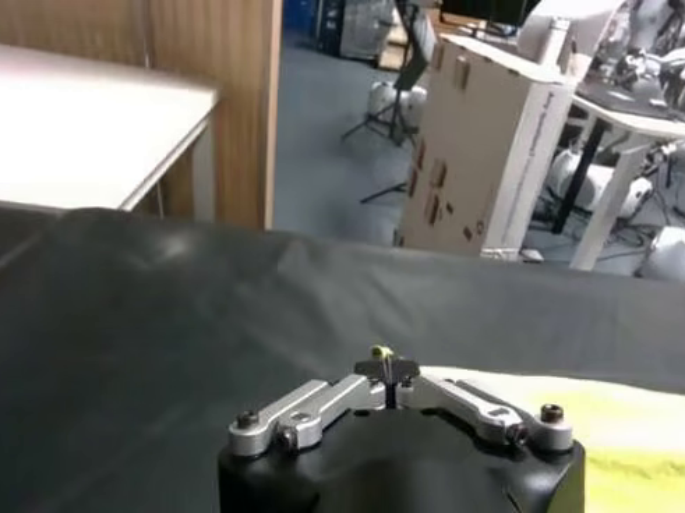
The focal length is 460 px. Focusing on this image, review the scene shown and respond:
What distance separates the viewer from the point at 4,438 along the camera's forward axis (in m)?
0.243

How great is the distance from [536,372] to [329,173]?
7.979 feet

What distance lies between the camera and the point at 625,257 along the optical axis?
88.59 inches

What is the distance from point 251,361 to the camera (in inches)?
12.09

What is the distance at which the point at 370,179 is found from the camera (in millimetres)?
2690

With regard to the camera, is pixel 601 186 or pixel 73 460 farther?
pixel 601 186

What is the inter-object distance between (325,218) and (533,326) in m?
1.875

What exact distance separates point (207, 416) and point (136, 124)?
542 mm

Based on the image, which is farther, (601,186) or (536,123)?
(601,186)

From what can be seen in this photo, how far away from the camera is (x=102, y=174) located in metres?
0.525

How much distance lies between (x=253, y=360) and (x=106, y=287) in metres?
0.132

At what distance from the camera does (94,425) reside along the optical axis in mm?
255

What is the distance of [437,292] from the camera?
0.401 metres

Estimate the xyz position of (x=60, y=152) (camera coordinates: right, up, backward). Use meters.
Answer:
(-0.332, 0.123, -0.557)

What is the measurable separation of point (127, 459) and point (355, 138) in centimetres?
320.2

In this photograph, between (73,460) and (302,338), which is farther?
(302,338)

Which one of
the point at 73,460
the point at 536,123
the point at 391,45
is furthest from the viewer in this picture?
the point at 391,45

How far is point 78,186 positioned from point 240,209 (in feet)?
1.725

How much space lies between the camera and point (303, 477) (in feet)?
0.465

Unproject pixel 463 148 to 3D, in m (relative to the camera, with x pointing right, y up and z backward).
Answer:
(0.344, 0.305, -1.277)

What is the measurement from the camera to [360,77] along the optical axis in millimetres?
5020

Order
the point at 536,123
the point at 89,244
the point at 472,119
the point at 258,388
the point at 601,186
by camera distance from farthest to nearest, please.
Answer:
the point at 601,186
the point at 472,119
the point at 536,123
the point at 89,244
the point at 258,388

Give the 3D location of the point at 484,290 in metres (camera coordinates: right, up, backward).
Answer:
(0.130, -0.031, -0.410)
